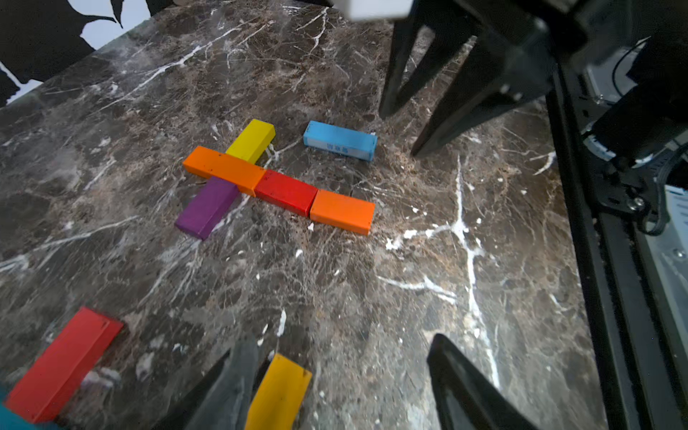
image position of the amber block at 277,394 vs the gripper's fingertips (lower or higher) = Lower.
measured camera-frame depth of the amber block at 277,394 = 6 inches.
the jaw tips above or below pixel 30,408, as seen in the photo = Above.
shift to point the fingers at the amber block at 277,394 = Left by 2 inches and down by 4 inches.
